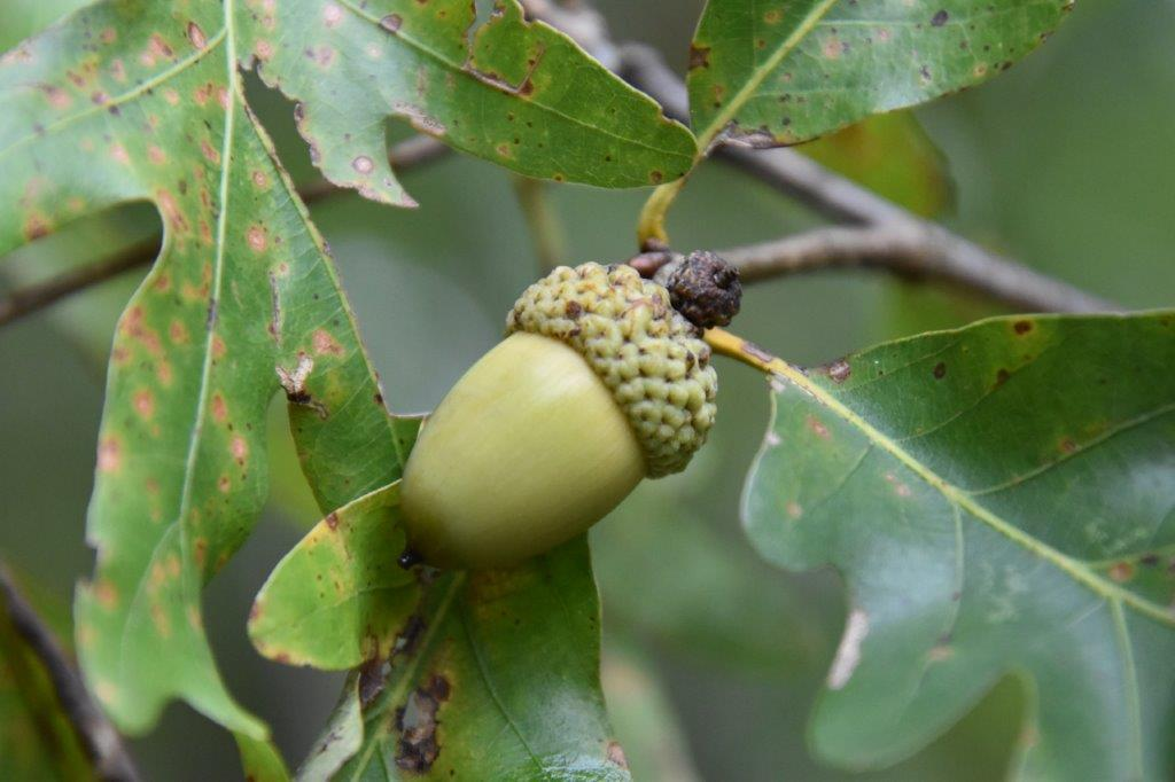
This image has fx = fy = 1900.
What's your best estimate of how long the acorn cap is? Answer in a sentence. Measured end to end, the acorn cap is approximately 0.016 metres.
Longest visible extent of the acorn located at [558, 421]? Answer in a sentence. In real life, the acorn located at [558, 421] is about 0.024 metres long.
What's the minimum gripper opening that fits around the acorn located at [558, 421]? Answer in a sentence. The true width of the acorn located at [558, 421] is 0.013 metres.
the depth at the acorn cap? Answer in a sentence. The acorn cap appears at a camera distance of 0.131 metres.
